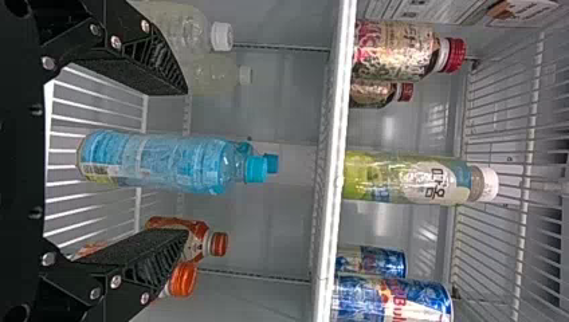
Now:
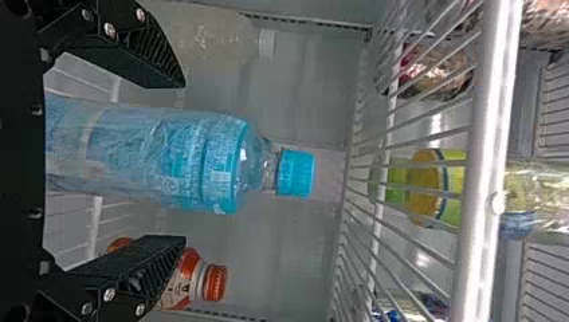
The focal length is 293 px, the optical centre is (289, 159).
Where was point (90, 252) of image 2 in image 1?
[136, 225]
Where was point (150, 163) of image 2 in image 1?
[174, 168]
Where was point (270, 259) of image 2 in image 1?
[263, 231]
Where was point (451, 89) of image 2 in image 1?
[380, 100]
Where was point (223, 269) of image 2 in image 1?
[224, 234]
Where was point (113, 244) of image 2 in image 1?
[149, 220]
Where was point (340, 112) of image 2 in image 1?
[311, 115]
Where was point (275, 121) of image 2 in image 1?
[262, 125]
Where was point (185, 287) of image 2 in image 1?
[199, 246]
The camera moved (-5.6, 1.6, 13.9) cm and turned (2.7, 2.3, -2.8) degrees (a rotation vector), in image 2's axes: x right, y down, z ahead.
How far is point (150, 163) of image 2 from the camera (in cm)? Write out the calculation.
In image 1: (174, 168)
Lens distortion: small
Corrected for the turn = (174, 168) rotated by (-2.7, -2.3, 2.8) degrees = (159, 176)
Shift in y = 176 - 163 = 13 px
Pixels from centre = 176 - 159 = 17 px
Depth = (focal length · move down - pixels from centre · move ahead) / shift = (293 · 1.6 - 17 · 13.9) / 13 = (468.8 - 236.3) / 13 = 232.5 / 13 = 17.9 cm
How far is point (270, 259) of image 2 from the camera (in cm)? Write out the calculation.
In image 1: (263, 231)
Lens distortion: small
Corrected for the turn = (263, 231) rotated by (-2.7, -2.3, 2.8) degrees = (247, 245)
Shift in x = 247 - 270 = -23 px
Pixels from centre = 247 - 289 = -42 px
Depth = (focal length · move right - pixels from centre · move ahead) / shift = (293 · (-5.6) - (-42) · 13.9) / (-23) = (-1640.8 - (-583.8)) / (-23) = -1057 / (-23) = 46.0 cm
